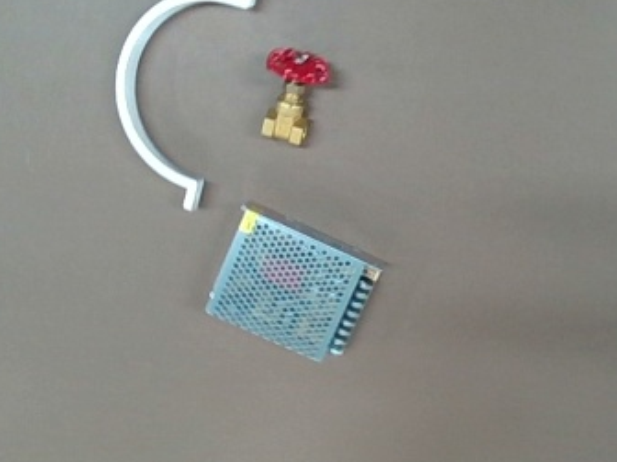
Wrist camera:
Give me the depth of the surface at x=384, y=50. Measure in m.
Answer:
0.594 m
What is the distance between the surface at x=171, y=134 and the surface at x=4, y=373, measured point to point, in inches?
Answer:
11.3 in
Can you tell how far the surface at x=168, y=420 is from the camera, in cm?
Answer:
68.1 cm
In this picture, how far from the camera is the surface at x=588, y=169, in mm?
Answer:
590 mm
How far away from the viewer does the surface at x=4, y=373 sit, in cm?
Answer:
69.3 cm
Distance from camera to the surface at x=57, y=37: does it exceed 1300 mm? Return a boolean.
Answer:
false
